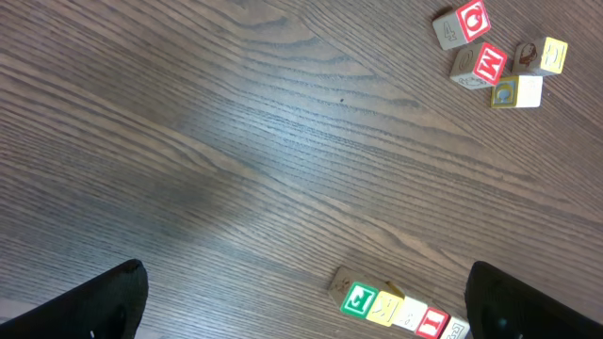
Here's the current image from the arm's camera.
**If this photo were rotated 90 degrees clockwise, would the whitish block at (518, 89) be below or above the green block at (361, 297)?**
Below

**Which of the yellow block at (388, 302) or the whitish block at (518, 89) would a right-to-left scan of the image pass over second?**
The yellow block

